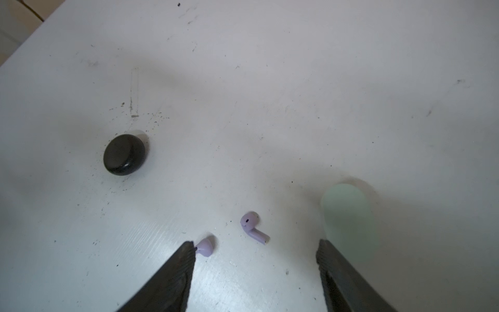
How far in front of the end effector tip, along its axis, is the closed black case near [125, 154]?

12.6cm in the pointing direction.

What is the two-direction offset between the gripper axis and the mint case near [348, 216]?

You'd move 8.1cm right and 2.7cm down.

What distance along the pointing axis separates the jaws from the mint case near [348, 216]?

The mint case near [348, 216]: 4.9cm.

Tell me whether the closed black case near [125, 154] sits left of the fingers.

Yep

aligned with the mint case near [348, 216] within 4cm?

Nope

